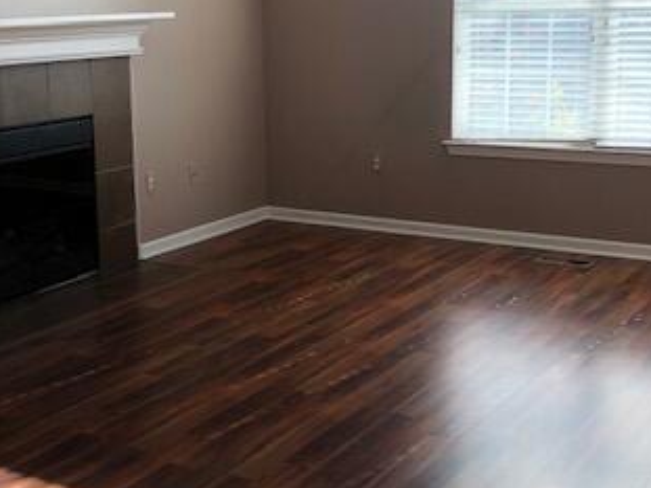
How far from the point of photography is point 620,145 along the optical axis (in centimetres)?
580

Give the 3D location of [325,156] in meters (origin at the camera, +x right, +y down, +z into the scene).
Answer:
(0.00, -0.53, 6.67)

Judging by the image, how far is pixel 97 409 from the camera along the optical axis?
3.77 meters

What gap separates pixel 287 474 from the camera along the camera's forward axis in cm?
327

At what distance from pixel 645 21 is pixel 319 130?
2.00 meters

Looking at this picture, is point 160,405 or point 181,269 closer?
point 160,405

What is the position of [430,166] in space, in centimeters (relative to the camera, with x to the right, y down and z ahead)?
(60, -44, 634)

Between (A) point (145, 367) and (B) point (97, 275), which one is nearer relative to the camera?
(A) point (145, 367)

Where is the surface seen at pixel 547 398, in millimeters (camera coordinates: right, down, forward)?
(759, 530, 3872)

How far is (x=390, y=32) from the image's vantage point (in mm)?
6276

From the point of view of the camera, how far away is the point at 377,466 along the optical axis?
3.34 metres

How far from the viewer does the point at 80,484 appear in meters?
3.21

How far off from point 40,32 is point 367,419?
2.40 m

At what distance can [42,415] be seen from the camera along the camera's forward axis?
372 centimetres

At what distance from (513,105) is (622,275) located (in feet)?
3.76

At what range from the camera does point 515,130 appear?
608 cm

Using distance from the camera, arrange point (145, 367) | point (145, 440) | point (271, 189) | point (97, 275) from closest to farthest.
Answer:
point (145, 440) → point (145, 367) → point (97, 275) → point (271, 189)

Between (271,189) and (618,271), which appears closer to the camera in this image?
(618,271)

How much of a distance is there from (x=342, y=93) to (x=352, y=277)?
1.48 m

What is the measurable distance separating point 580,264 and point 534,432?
2250 mm

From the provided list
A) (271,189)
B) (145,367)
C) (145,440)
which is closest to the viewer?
(145,440)

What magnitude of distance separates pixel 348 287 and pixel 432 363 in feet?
3.74

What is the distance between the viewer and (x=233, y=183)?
6606 mm
